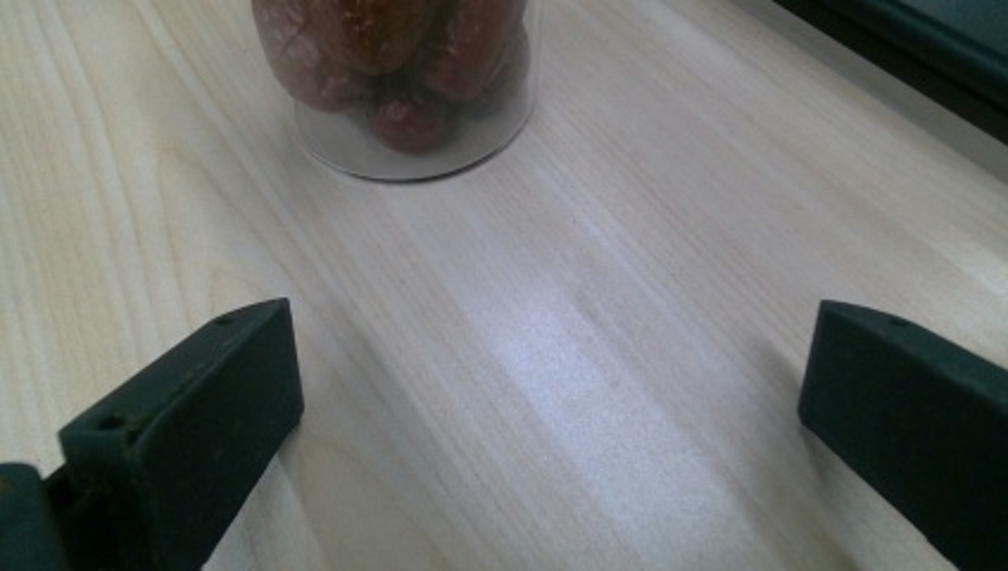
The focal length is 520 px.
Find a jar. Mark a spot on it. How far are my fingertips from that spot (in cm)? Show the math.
Where the fingertips would meet: at (544, 315), depth ≈ 11.2 cm
Jar: at (405, 74), depth ≈ 10.0 cm
Ahead = object depth - fingertip depth = 10.0 - 11.2 = -1.2 cm
Right of the fingertips ≈ -2.8 cm
Down from the fingertips ≈ -4.7 cm
Total distance = √(ahead² + right² + down²) = √((-1.2)² + (-2.8)² + (-4.7)²) = 5.6 cm
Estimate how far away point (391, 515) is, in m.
0.088
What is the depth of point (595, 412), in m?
0.096
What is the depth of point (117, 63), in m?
0.138
